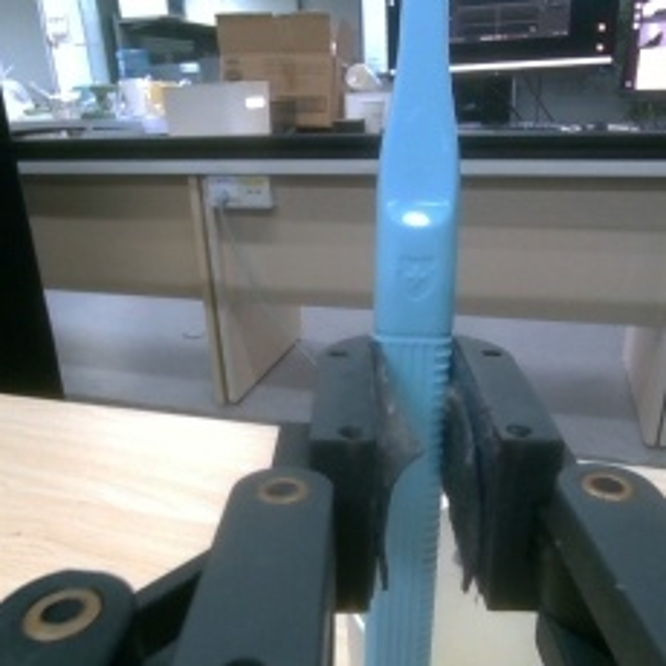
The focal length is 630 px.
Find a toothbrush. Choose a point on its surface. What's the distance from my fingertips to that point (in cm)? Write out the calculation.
Where the fingertips would meet: pixel (402, 383), depth ≈ 11.2 cm
Toothbrush: pixel (418, 154), depth ≈ 9.1 cm
Ahead = object depth - fingertip depth = 9.1 - 11.2 = -2.1 cm
Right of the fingertips ≈ 0.1 cm
Down from the fingertips ≈ -3.4 cm
Total distance = √(ahead² + right² + down²) = √((-2.1)² + 0.1² + (-3.4)²) = 4.0 cm
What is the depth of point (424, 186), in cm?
9.1
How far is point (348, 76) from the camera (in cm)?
192.4
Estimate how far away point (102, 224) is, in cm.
172.4
